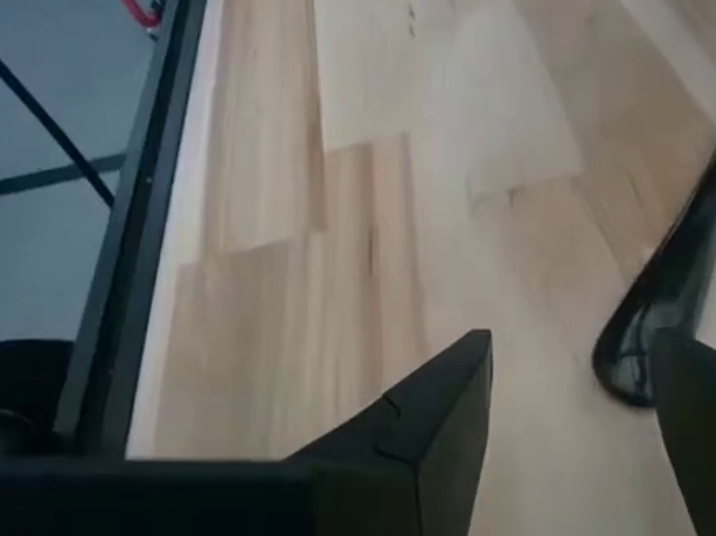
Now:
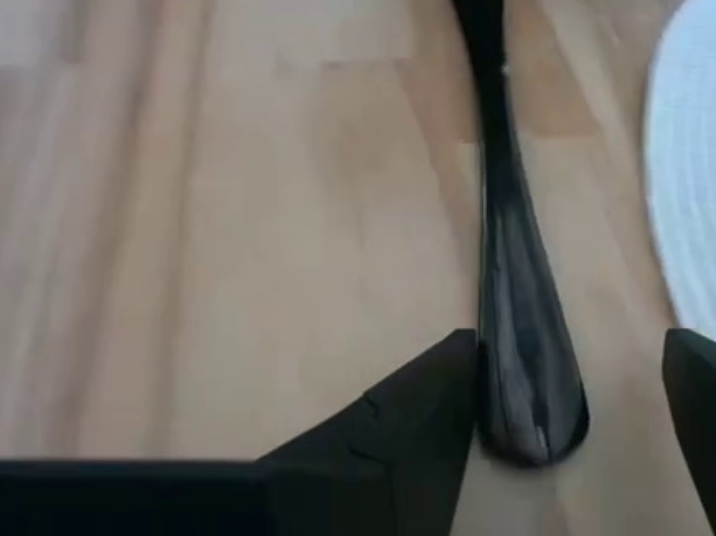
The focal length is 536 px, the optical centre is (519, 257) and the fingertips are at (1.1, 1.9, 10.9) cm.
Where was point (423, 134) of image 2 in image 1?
[608, 244]
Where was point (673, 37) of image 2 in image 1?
out of view
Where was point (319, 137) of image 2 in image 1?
[516, 260]
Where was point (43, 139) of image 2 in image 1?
[311, 298]
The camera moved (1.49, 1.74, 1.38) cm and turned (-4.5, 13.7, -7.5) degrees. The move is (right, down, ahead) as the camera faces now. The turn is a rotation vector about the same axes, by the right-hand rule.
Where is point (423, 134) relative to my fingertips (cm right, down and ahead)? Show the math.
In image 1: (608, 244)
Lens distortion: small
With the camera's turn undone = (608, 244) rotated by (4.5, -13.7, 7.5) degrees = (483, 205)
Parallax in y = 205 - 134 = 71 px
Pixels from centre = 205 - 257 = -52 px
Depth = (focal length * move down - pixels from centre * move ahead) / parallax = (536 * 1.74 - (-52) * 1.38) / 71 = (932.64 - (-71.76)) / 71 = 1004.4 / 71 = 14.1 cm
Right of the camera = (x - centre x) * depth / focal length = (423 - 519) * 14.1 / 536 = -2.5 cm
Down from the camera = (y - centre y) * depth / focal length = (134 - 257) * 14.1 / 536 = -3.2 cm
Offset = (right, down, depth) - fingertips = (-2.5, -3.2, 14.1) - (1.1, 1.9, 10.9) = (-3.6, -5.1, 3.2) cm
Is that point where the fingertips would close? no
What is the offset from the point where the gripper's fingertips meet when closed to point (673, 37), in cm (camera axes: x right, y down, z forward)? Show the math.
In image 1: out of view, so can't triangulate
Depth ~ 18.2 cm
Right of the camera = (x - centre x) * depth / focal length = (673 - 519) * 18.2 / 536 = 5.2 cm
Down from the camera = (y - centre y) * depth / focal length = (37 - 257) * 18.2 / 536 = -7.5 cm
Offset = (right, down, depth) - fingertips = (5.2, -7.5, 18.2) - (1.1, 1.9, 10.9) = (4.1, -9.4, 7.3) cm
Is that point where the fingertips would close? no
